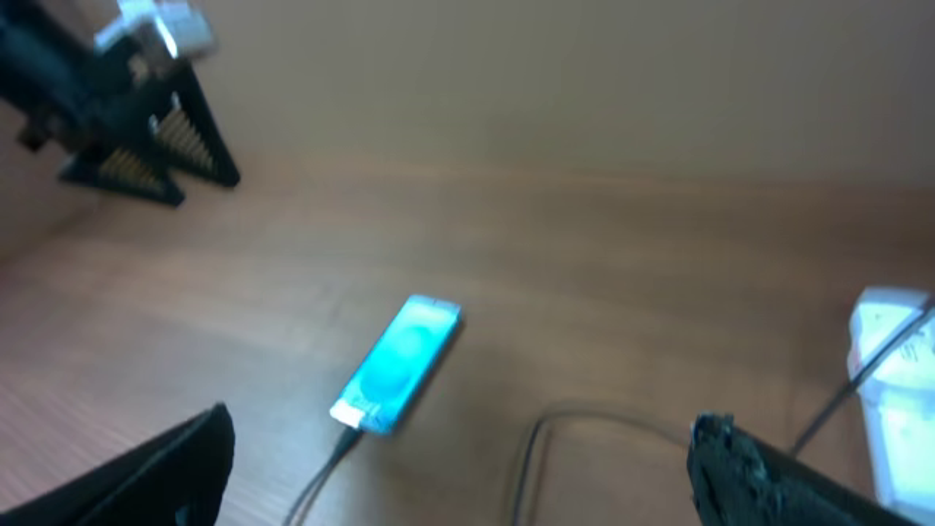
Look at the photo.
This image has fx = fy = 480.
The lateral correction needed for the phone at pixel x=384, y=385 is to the left.
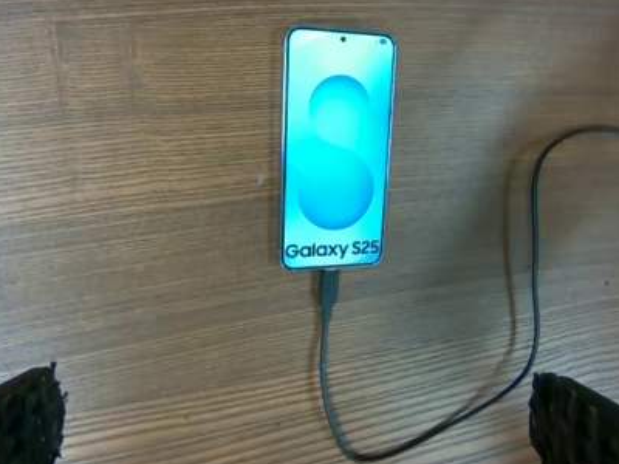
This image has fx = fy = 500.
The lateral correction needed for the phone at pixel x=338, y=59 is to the right.
